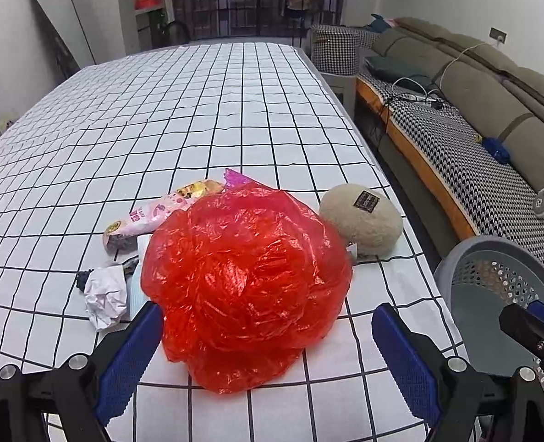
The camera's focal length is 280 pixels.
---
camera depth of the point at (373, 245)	22 cm.
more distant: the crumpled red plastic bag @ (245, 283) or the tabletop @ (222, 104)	The tabletop.
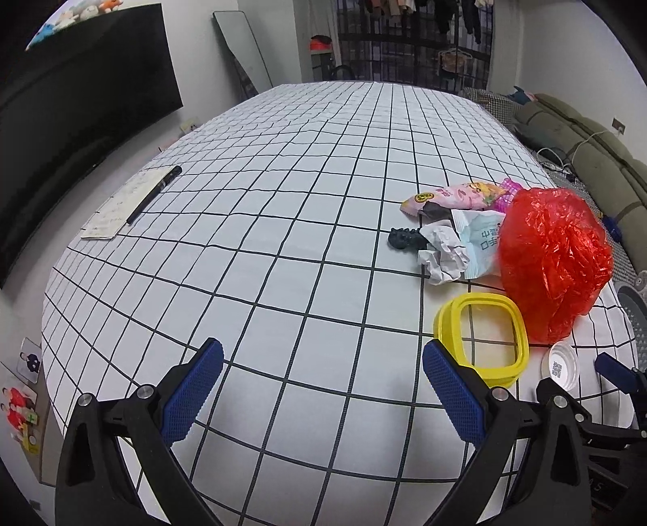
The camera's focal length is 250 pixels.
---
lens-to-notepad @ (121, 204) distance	30 cm.
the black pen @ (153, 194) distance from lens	30 cm.
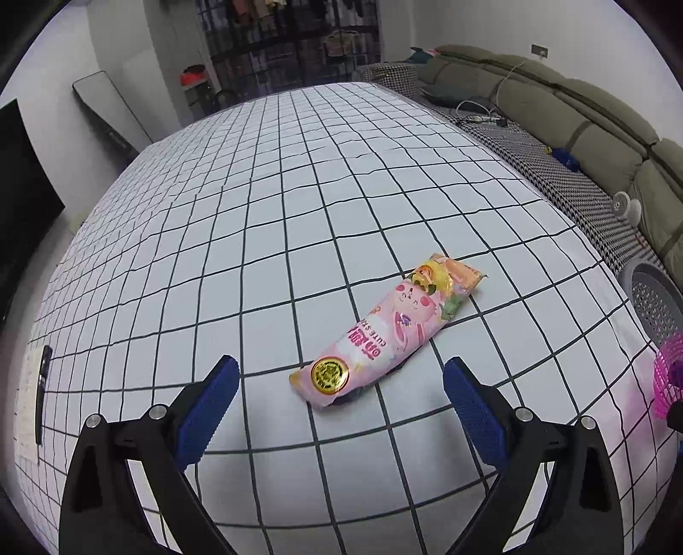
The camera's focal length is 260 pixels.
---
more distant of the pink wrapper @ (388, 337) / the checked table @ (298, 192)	The checked table.
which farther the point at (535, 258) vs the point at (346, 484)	The point at (535, 258).
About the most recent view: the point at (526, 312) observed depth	15 cm.
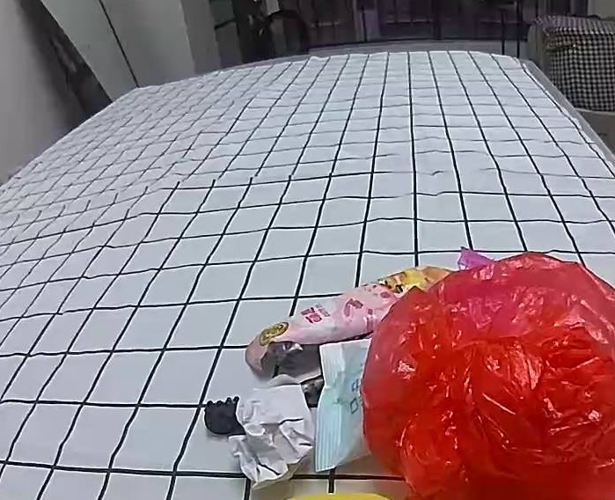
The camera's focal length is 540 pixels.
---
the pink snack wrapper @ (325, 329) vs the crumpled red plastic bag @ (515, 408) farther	The pink snack wrapper.
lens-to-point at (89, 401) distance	29 cm.
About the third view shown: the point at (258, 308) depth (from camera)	18 cm.
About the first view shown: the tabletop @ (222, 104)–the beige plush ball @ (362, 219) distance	34 cm.
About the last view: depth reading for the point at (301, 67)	100 cm.
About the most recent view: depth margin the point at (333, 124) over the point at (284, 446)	44 cm.
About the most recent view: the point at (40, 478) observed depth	25 cm.
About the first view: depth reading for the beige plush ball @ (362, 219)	21 cm.
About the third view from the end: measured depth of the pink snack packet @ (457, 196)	21 cm.
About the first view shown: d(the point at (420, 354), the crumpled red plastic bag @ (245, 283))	8 cm.
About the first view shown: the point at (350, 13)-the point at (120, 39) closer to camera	The point at (120, 39).
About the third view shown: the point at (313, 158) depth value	30 cm.
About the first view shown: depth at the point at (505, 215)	70 cm.
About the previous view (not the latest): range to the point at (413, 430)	12 cm.
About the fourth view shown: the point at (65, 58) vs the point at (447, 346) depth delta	190 cm.
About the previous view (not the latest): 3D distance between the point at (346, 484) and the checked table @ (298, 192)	25 cm.
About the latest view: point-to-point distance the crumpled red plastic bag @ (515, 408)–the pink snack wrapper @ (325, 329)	14 cm.
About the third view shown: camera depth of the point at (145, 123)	133 cm.
